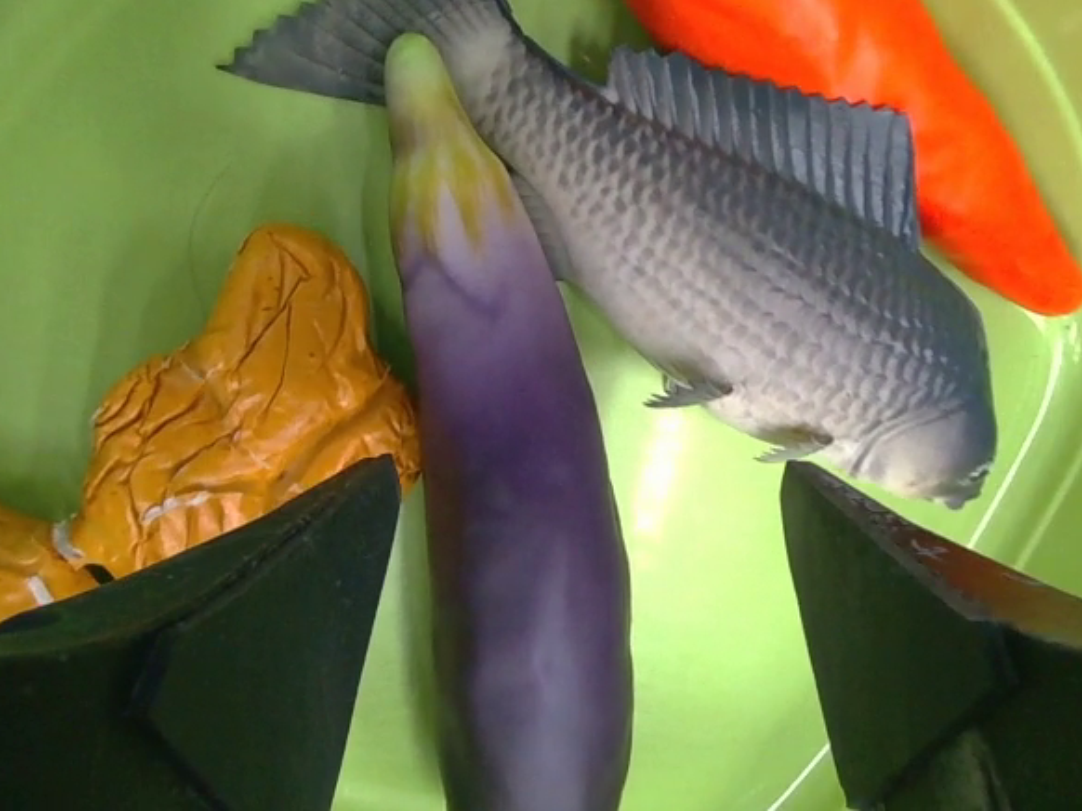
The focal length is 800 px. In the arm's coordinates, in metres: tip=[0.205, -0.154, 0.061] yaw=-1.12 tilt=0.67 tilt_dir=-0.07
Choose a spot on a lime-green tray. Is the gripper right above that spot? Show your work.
Lime-green tray: pixel (49, 170)
Going straight down, the gripper lands at: (558, 444)
Gap right in the image ≈ -0.088 m
Gap up in the image ≈ 0.054 m
Image right, in the arm's axes = (cos(yaw), sin(yaw)) = (cos(-1.12), sin(-1.12)) = (0.436, -0.900)
Image up, in the arm's axes = (-sin(yaw), cos(yaw)) = (0.900, 0.436)
Move = gap right * image right + gap up * image up = -0.088 * (0.436, -0.900) + 0.054 * (0.900, 0.436) = (0.010, 0.103) m
Goal = tip + move = (0.205, -0.154) + (0.010, 0.103) = (0.215, -0.051) m
Distance to move = sqrt(0.010^2 + 0.103^2) = 0.103 m
Lined up (within 0.02 m)? 0.103 >= 0.02, so no
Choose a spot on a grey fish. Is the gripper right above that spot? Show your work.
Grey fish: pixel (716, 186)
Going straight down, the gripper lands at: (558, 444)
Gap right in the image ≈ 0.036 m
Gap up in the image ≈ 0.050 m
Image right, in the arm's axes = (cos(yaw), sin(yaw)) = (cos(-1.12), sin(-1.12)) = (0.436, -0.900)
Image up, in the arm's axes = (-sin(yaw), cos(yaw)) = (0.900, 0.436)
Move = gap right * image right + gap up * image up = 0.036 * (0.436, -0.900) + 0.050 * (0.900, 0.436) = (0.061, -0.011) m
Goal = tip + move = (0.205, -0.154) + (0.061, -0.011) = (0.266, -0.165) m
Distance to move = sqrt(0.061^2 + (-0.011)^2) = 0.062 m
Lined up (within 0.02 m)? 0.062 >= 0.02, so no
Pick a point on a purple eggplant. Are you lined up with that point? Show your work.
Purple eggplant: pixel (530, 568)
Going straight down, the gripper lands at: (558, 444)
Gap right in the image ≈ -0.008 m
Gap up in the image ≈ -0.025 m
Image right, in the arm's axes = (cos(yaw), sin(yaw)) = (cos(-1.12), sin(-1.12)) = (0.436, -0.900)
Image up, in the arm's axes = (-sin(yaw), cos(yaw)) = (0.900, 0.436)
Move = gap right * image right + gap up * image up = -0.008 * (0.436, -0.900) + (-0.025) * (0.900, 0.436) = (-0.026, -0.004) m
Goal = tip + move = (0.205, -0.154) + (-0.026, -0.004) = (0.179, -0.158) m
Distance to move = sqrt((-0.026)^2 + (-0.004)^2) = 0.026 m
Lined up (within 0.02 m)? 0.026 >= 0.02, so no
